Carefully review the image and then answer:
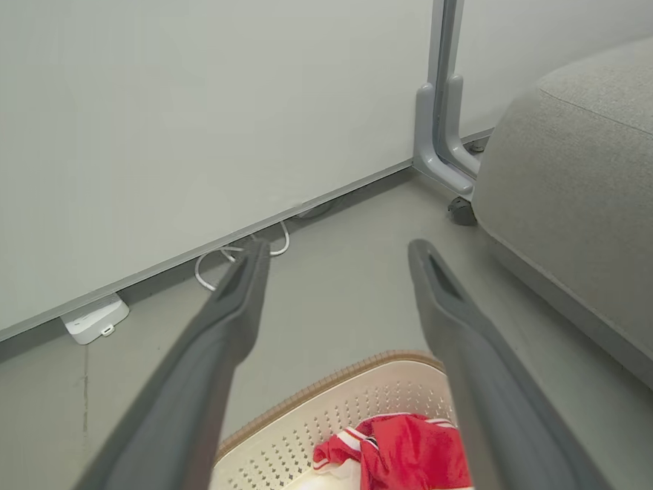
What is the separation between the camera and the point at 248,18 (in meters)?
0.482

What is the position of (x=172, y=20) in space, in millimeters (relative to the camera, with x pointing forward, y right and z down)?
(445, -193, -282)

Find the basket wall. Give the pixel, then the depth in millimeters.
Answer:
(313,433), 423 millimeters

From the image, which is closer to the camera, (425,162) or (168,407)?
(168,407)

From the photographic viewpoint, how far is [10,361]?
640 mm

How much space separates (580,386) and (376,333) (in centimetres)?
30.0

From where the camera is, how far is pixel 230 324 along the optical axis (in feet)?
0.266

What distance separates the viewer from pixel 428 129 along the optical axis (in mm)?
757

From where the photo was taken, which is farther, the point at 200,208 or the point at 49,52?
the point at 200,208

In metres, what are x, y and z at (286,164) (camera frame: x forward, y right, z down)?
(0.654, -0.072, -0.146)

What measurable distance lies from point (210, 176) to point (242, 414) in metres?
0.365

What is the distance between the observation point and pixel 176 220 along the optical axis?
618 millimetres

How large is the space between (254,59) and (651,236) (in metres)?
0.538

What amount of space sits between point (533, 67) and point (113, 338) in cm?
105.9

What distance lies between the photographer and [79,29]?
0.409 metres

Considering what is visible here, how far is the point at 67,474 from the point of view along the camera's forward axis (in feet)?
1.651

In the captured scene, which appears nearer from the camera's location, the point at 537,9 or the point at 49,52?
the point at 49,52

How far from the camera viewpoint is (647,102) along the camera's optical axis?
1.131ft
